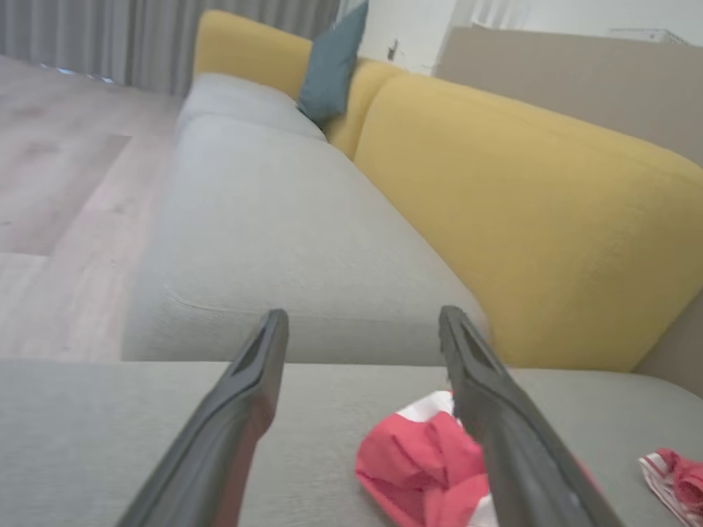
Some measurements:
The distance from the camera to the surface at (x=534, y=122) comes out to 767 mm.
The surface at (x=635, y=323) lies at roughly 647 mm from the camera.
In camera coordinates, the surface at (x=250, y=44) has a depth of 2382 mm.
